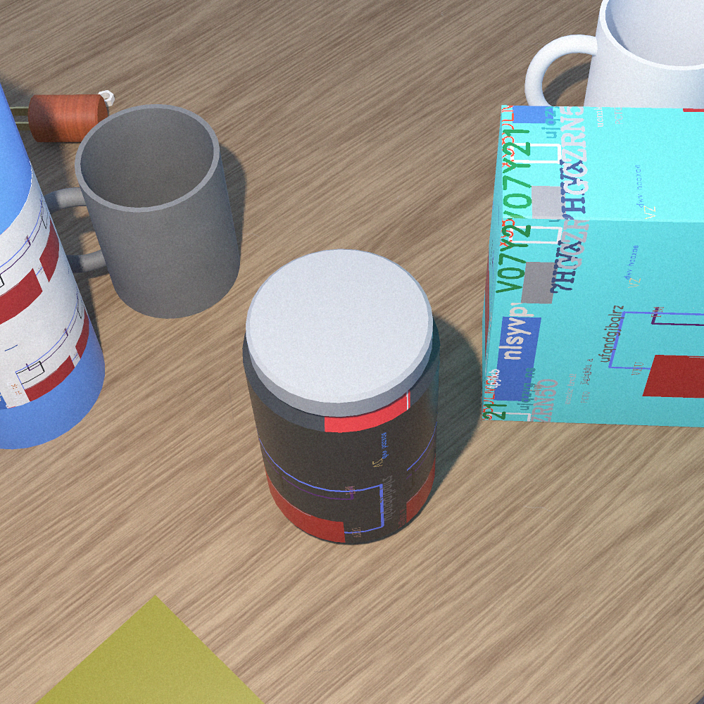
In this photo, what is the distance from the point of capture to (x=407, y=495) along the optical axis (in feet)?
1.875

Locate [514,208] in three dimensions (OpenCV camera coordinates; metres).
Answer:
(0.067, -0.059, 0.497)

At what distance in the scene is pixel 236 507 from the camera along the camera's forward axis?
611 millimetres

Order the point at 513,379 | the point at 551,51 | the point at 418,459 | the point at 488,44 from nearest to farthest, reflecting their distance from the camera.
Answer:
the point at 418,459
the point at 513,379
the point at 551,51
the point at 488,44

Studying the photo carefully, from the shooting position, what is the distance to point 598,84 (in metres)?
0.676

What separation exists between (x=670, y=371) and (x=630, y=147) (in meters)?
0.124

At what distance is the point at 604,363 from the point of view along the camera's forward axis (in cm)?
58.1

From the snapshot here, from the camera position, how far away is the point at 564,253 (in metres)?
0.513

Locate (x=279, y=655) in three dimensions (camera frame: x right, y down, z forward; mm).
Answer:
(-34, 142, 567)

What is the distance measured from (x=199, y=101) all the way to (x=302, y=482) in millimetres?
320

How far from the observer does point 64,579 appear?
59.2 cm

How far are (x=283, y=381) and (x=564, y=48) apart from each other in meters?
0.290

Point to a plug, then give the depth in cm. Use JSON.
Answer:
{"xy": [61, 116], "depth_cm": 73.2}

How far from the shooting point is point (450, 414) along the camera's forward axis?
0.636m

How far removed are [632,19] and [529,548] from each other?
31.6cm

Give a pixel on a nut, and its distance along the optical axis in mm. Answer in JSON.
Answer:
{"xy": [108, 96], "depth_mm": 773}

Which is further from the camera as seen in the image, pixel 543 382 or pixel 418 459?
pixel 543 382

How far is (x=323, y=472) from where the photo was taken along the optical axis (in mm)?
532

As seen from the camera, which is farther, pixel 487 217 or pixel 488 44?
pixel 488 44
